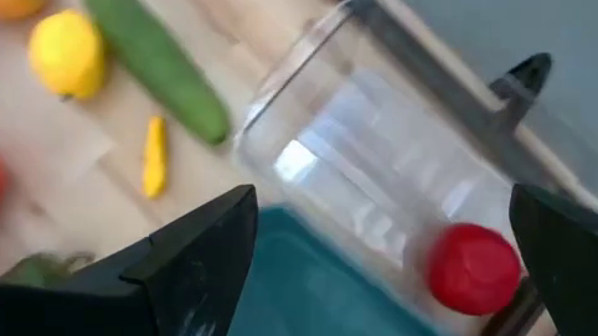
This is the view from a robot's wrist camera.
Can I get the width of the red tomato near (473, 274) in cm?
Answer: About 6.5 centimetres.
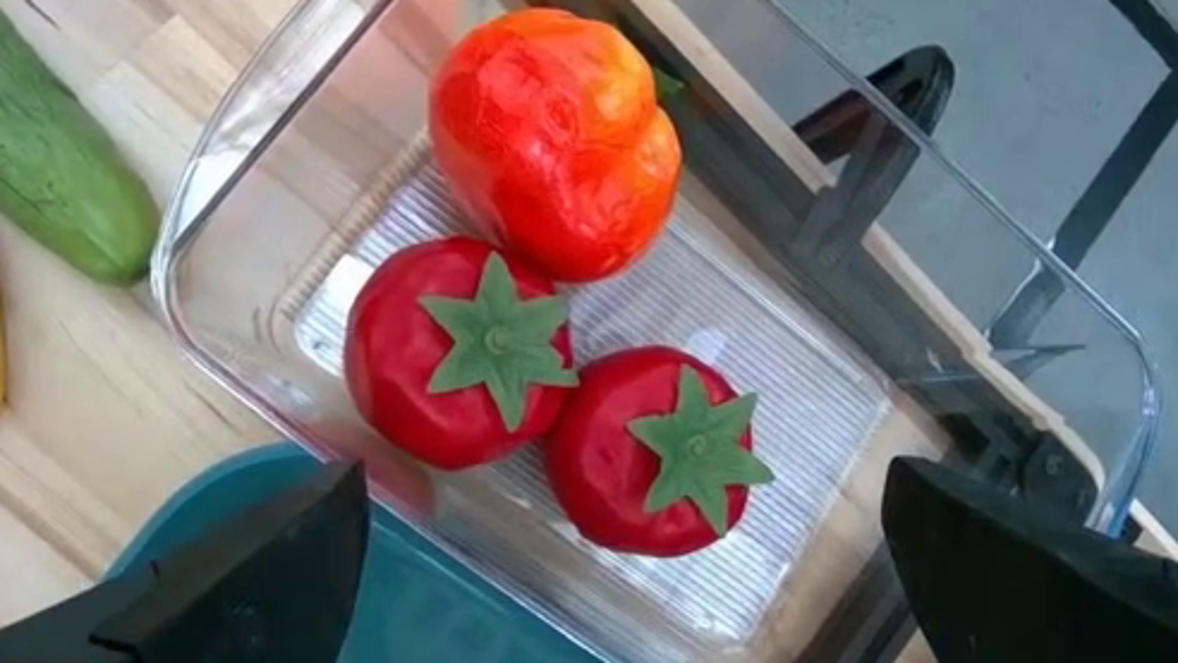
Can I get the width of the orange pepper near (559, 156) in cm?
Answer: About 6.5 centimetres.
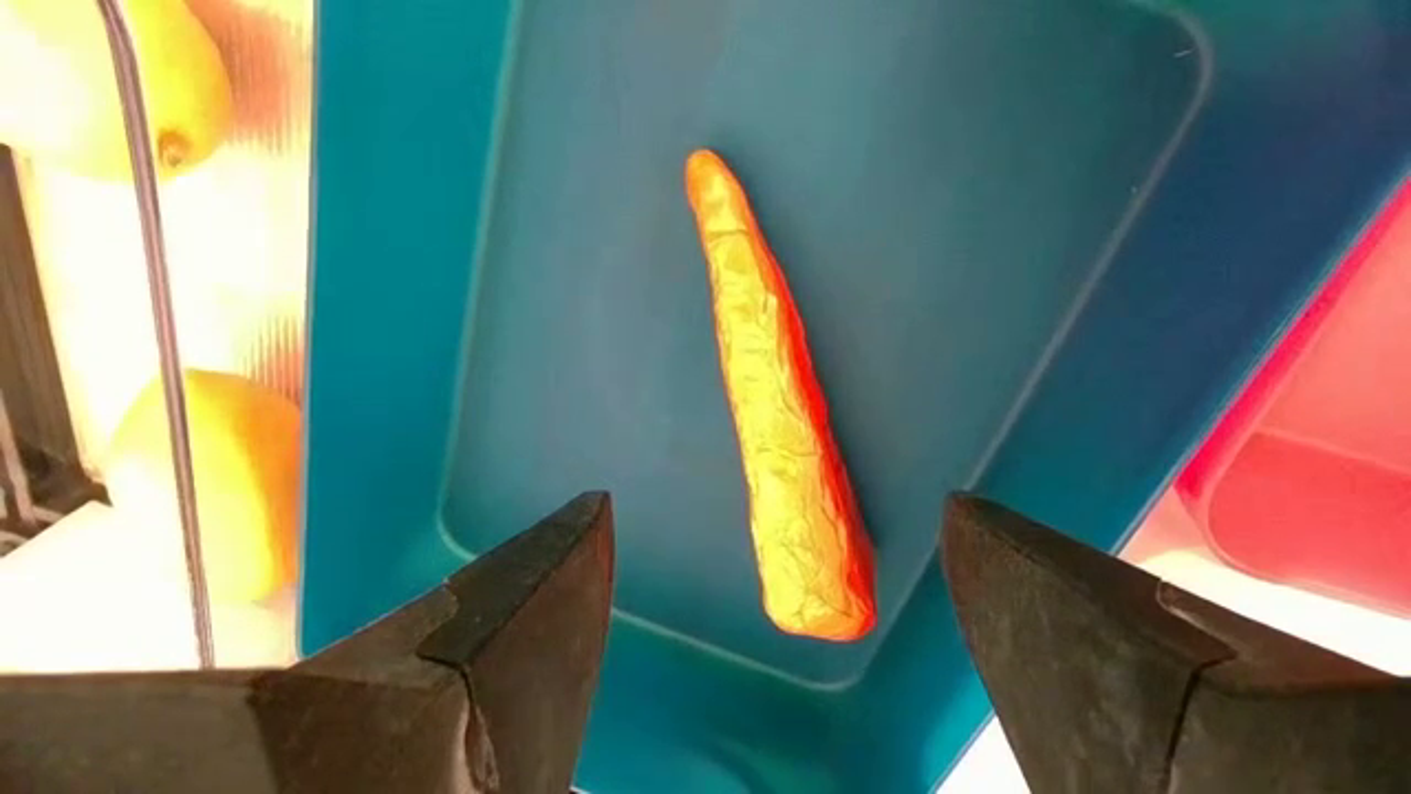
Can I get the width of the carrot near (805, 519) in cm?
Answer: About 2.6 centimetres.
